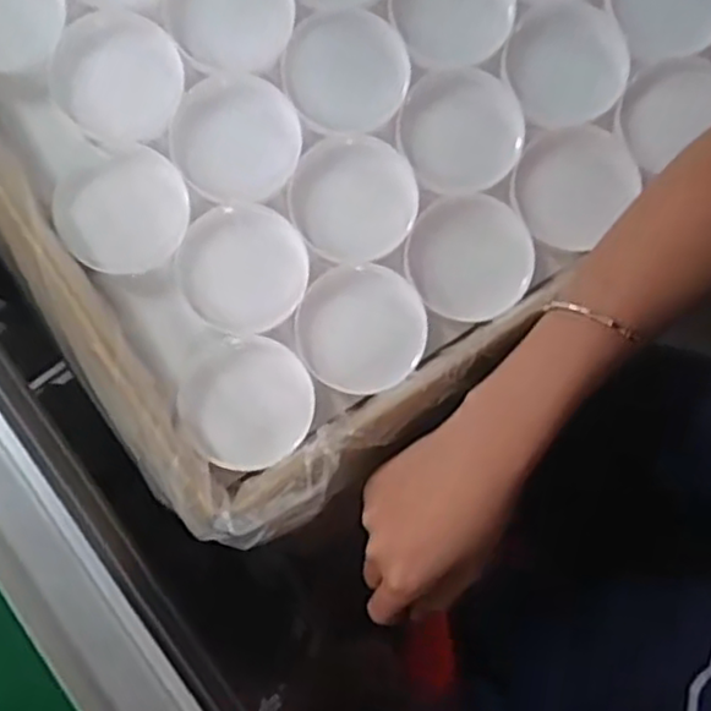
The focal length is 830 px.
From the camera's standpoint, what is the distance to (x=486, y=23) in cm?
52.6

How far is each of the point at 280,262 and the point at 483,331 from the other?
0.13 metres

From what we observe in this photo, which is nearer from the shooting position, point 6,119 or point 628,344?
point 628,344

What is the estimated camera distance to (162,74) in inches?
19.71

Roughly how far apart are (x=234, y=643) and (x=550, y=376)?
570 mm

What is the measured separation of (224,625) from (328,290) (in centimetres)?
49.9

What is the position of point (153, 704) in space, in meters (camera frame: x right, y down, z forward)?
(-0.105, 0.181, 0.440)

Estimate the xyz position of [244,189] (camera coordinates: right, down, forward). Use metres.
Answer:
(-0.067, -0.101, 0.501)

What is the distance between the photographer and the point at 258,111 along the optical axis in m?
0.50

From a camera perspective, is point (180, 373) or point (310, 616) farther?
point (310, 616)

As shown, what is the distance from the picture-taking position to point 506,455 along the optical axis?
0.44m

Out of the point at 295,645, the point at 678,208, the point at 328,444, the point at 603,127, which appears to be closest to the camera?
the point at 678,208

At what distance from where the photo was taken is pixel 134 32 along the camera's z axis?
48.9 cm

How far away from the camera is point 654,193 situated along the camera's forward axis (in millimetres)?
419

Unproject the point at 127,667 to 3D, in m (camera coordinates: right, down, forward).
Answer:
(-0.119, 0.163, 0.443)

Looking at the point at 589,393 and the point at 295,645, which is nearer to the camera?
the point at 589,393

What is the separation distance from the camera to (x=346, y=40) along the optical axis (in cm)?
50.7

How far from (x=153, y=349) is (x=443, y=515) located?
196 millimetres

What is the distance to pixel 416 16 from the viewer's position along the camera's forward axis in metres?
0.54

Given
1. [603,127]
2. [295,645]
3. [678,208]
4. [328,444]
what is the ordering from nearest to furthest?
[678,208] < [328,444] < [603,127] < [295,645]

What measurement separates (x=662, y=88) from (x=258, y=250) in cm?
27.6

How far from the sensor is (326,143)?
0.50 meters

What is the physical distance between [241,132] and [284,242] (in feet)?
0.23
